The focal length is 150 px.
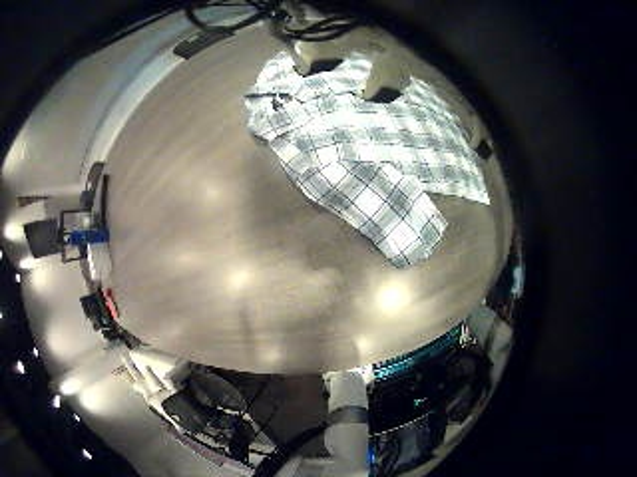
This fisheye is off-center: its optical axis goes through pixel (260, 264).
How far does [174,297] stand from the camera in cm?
37.0

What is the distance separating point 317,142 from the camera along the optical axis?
170mm

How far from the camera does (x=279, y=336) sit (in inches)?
10.47

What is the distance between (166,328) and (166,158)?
1.722ft

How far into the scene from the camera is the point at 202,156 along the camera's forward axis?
0.856ft

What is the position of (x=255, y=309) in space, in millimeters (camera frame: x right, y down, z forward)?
(-7, 85, 274)

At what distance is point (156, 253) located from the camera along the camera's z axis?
1.218 feet

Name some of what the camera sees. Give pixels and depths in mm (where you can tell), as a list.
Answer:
- plaid shirt (369, 144)
- round wooden table (239, 239): 261 mm

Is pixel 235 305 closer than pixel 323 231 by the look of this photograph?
No

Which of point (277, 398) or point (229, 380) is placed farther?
point (229, 380)

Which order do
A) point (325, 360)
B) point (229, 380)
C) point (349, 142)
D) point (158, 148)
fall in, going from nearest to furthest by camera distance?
1. point (349, 142)
2. point (325, 360)
3. point (158, 148)
4. point (229, 380)

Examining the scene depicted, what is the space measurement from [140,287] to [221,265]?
408mm

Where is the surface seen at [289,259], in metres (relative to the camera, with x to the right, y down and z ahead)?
(0.048, -0.008, 0.234)

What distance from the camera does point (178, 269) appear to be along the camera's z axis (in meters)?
0.342

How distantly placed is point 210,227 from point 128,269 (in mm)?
485

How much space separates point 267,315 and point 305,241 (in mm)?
148

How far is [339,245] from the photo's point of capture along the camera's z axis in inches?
7.93

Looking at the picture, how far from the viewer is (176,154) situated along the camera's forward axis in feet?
0.948
